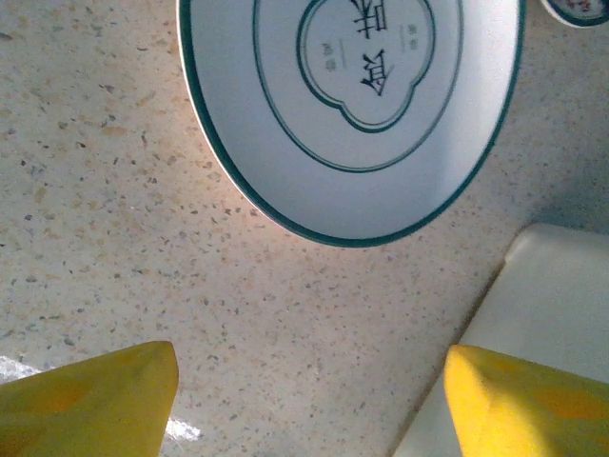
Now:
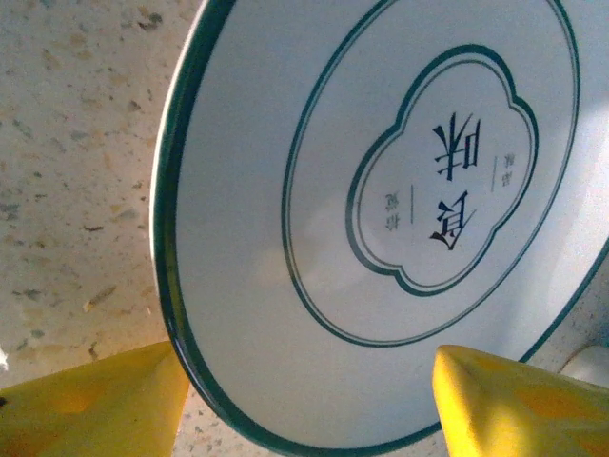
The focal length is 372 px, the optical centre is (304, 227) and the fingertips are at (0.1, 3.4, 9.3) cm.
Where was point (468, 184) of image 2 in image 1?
[383, 43]
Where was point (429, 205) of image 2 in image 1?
[355, 56]
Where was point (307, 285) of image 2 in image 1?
[278, 105]
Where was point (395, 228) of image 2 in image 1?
[333, 70]
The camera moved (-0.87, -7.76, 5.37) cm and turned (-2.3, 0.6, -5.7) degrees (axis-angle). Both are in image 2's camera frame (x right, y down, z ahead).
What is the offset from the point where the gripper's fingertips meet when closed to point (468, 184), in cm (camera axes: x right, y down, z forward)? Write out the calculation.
In image 1: (383, 43)
Lens distortion: small
With the camera's turn undone = (383, 43) rotated by (2.3, -0.6, 5.7) degrees = (399, 33)
Disparity in y = 33 - 184 = -151 px
Pixels from centre = 33 - 227 = -194 px
Depth = (focal length * move down - pixels from centre * move ahead) / disparity = (372 * (-7.76) - (-194) * 5.37) / (-151) = (-2886.72 - (-1041.78)) / (-151) = -1844.94 / (-151) = 12.2 cm
Right of the camera = (x - centre x) * depth / focal length = (468 - 304) * 12.2 / 372 = 5.4 cm
Down from the camera = (y - centre y) * depth / focal length = (184 - 227) * 12.2 / 372 = -1.4 cm
Offset = (right, down, depth) - fingertips = (5.4, -1.4, 12.2) - (0.1, 3.4, 9.3) = (5.3, -4.8, 2.9) cm
Between the fingers? no
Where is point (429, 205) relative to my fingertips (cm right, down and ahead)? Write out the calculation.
In image 1: (355, 56)
Lens distortion: small
With the camera's turn undone = (355, 56) rotated by (2.3, -0.6, 5.7) degrees = (370, 44)
Disparity in y = 44 - 205 = -161 px
Pixels from centre = 44 - 227 = -183 px
Depth = (focal length * move down - pixels from centre * move ahead) / disparity = (372 * (-7.76) - (-183) * 5.37) / (-161) = (-2886.72 - (-982.71)) / (-161) = -1904.01 / (-161) = 11.8 cm
Right of the camera = (x - centre x) * depth / focal length = (429 - 304) * 11.8 / 372 = 4.0 cm
Down from the camera = (y - centre y) * depth / focal length = (205 - 227) * 11.8 / 372 = -0.7 cm
Offset = (right, down, depth) - fingertips = (4.0, -0.7, 11.8) - (0.1, 3.4, 9.3) = (3.9, -4.1, 2.5) cm
Between the fingers? no
